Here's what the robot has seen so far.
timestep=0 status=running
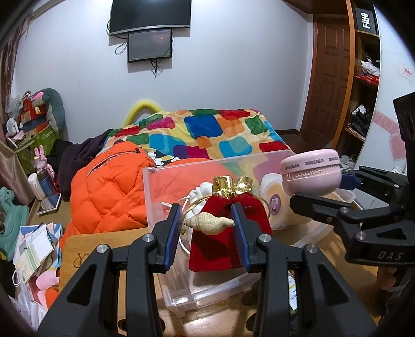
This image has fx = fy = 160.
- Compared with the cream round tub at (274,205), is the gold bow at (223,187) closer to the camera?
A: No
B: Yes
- B
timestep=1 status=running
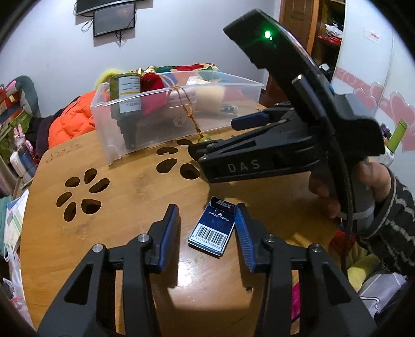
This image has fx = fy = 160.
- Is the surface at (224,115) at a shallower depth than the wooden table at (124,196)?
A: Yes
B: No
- B
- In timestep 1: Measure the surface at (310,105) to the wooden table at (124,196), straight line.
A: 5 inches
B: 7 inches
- B
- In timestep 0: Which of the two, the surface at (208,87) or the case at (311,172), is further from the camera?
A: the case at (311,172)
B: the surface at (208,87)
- B
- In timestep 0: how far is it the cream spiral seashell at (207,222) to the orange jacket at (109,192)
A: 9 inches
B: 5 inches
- A
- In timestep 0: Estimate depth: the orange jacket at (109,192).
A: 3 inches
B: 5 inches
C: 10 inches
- C
